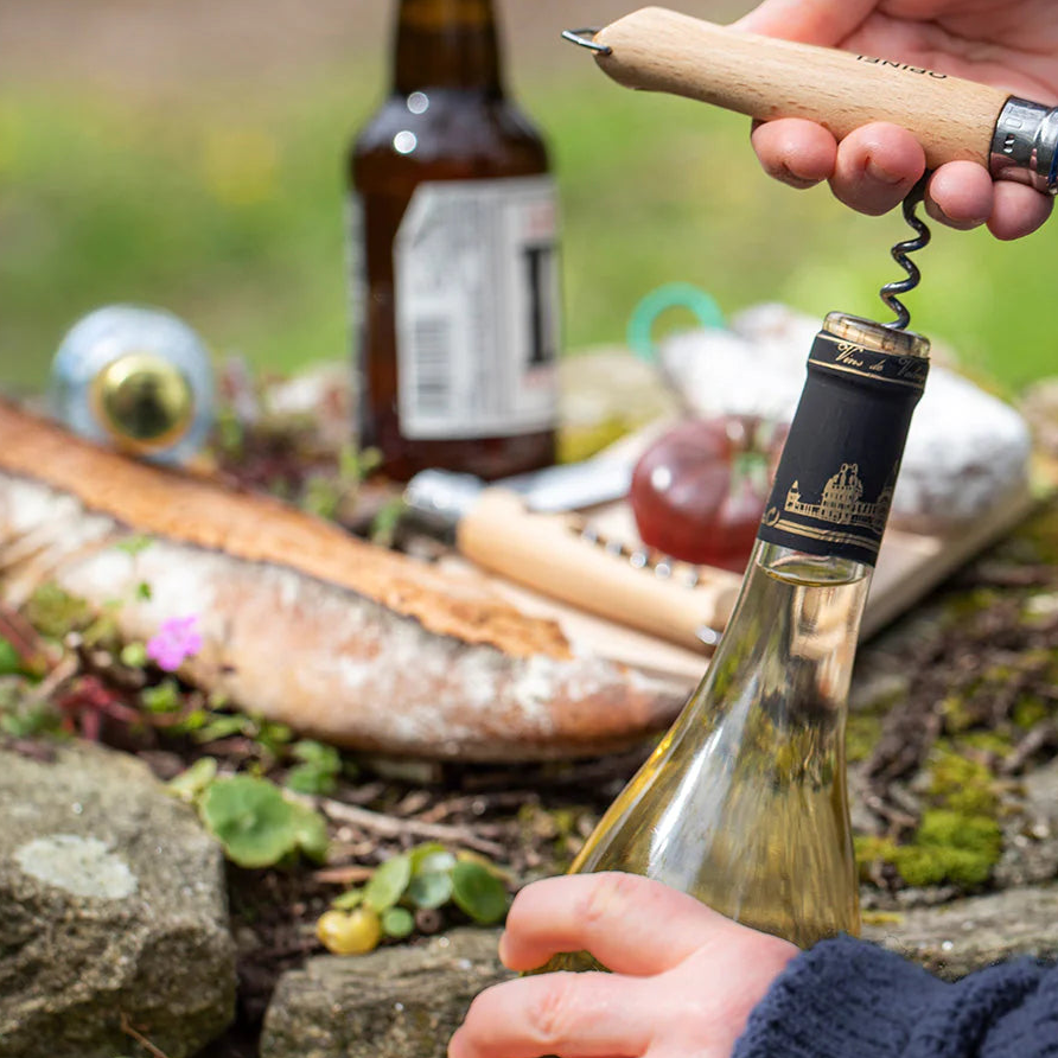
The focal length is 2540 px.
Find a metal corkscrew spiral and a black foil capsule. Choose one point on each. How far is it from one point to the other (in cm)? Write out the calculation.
Metal corkscrew spiral: pixel (906, 256), depth ≈ 59.9 cm
Black foil capsule: pixel (847, 438), depth ≈ 56.2 cm
Difference in the image plane ≈ 4.6 cm
Depth difference = 59.9 − 56.2 = 3.7 cm
Distance = √(difference in the image plane² + depth difference²) = √(4.6² + 3.7²) = 5.9 cm
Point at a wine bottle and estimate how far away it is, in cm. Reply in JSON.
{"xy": [776, 677], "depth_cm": 62.3}
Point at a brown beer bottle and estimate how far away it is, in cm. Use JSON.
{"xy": [453, 221], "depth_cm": 97.5}
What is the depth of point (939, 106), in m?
0.58
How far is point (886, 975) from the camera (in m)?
0.55
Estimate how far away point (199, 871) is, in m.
0.71
